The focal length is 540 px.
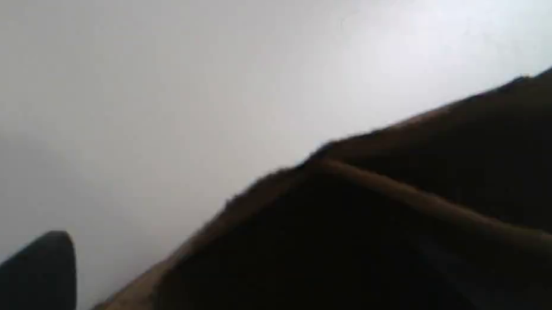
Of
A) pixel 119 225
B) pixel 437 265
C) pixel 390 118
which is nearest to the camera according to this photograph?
pixel 437 265

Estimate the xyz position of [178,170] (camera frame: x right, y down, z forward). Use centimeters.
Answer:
(-7.2, 1.1, 39.2)

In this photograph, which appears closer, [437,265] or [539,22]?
[437,265]

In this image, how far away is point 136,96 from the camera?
1.297 ft

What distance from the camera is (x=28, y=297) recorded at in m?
0.090

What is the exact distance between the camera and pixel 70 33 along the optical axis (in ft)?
1.284

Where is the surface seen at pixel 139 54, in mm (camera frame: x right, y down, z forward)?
(-105, -78, 405)

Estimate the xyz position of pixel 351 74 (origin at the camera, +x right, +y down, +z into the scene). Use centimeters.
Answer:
(6.4, -7.0, 46.6)

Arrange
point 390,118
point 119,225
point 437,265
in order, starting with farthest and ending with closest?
point 390,118
point 119,225
point 437,265

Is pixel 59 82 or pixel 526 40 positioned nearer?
pixel 59 82

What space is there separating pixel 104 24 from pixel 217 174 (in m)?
0.144

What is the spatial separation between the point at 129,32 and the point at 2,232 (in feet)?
0.568

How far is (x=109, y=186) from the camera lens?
1.219 feet

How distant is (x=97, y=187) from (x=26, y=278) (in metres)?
0.289

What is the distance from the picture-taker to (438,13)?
1.698 feet

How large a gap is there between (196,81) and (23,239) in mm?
169

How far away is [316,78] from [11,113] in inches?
9.42

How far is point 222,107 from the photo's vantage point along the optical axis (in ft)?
1.368

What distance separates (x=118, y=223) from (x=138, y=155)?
5.1 centimetres

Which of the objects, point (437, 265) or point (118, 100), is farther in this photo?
point (118, 100)

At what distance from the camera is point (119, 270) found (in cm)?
36.0

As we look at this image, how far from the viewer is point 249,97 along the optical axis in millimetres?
427

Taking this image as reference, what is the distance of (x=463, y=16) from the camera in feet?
1.729
